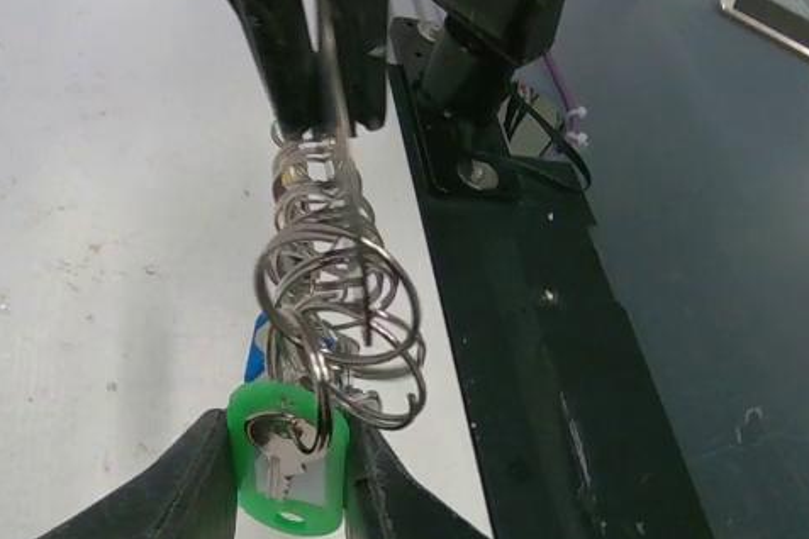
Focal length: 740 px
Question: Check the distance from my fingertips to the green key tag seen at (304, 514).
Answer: 1.9 cm.

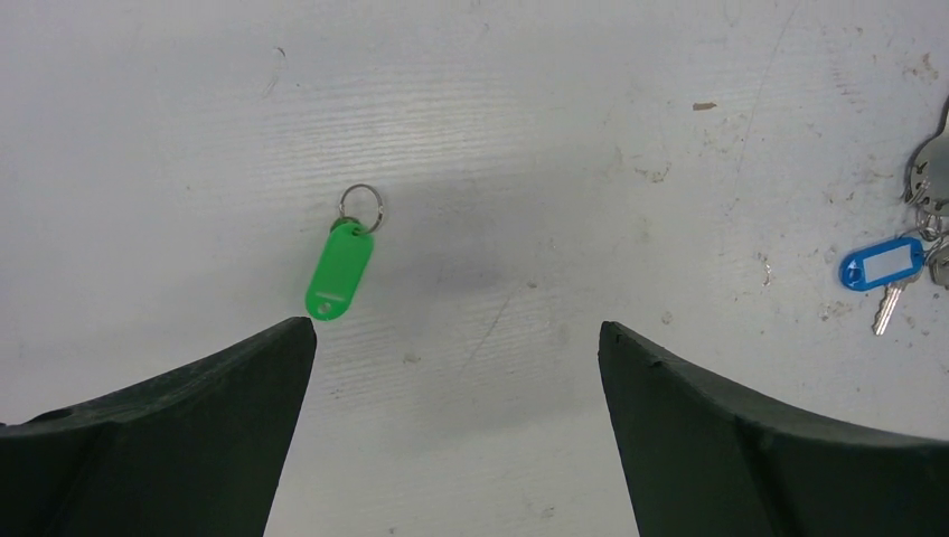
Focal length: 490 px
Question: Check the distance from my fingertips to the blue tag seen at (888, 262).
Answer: 26.6 cm.

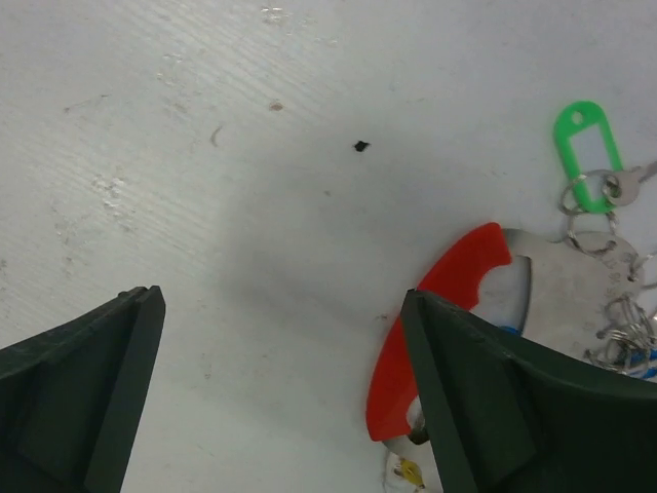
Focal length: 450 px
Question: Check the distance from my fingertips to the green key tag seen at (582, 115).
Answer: 14.8 cm.

